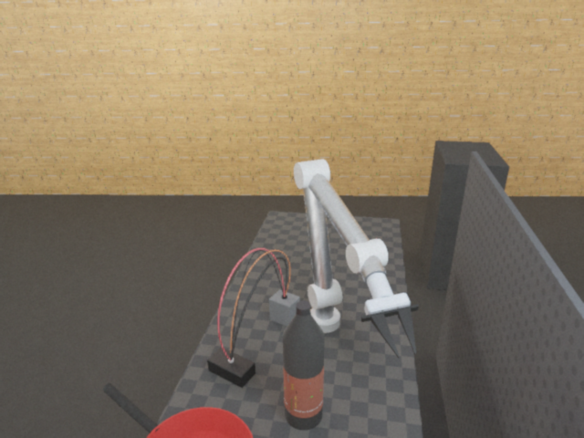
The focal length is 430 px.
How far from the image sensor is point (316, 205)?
1.167m

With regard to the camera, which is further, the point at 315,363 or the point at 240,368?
the point at 240,368

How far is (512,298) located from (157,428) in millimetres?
956

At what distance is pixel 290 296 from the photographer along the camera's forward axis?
1280 mm

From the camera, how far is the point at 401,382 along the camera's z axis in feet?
3.534

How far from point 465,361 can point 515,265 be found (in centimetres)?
61.3

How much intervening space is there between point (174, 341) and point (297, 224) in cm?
104.0

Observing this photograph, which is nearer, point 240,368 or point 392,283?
point 240,368

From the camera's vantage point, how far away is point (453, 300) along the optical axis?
1889mm

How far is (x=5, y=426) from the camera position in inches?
74.06

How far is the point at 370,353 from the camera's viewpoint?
3.838ft

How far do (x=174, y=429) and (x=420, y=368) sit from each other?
1.537 meters

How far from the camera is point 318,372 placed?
89.9 cm

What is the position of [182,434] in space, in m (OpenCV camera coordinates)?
(-0.242, 0.475, 0.946)

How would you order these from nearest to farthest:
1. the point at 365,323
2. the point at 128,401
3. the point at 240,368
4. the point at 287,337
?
the point at 287,337 → the point at 128,401 → the point at 240,368 → the point at 365,323

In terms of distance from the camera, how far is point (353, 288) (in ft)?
4.731

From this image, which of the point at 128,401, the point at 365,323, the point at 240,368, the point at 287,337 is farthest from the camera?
the point at 365,323

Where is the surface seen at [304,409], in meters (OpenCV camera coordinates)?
(0.027, 0.412, 0.930)

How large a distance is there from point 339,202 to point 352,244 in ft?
0.398

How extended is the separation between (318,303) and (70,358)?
66.72 inches

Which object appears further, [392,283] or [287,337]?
[392,283]

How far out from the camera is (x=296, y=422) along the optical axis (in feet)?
3.130

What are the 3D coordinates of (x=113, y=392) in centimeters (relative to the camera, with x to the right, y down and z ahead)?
(-40.5, 39.4, 97.4)
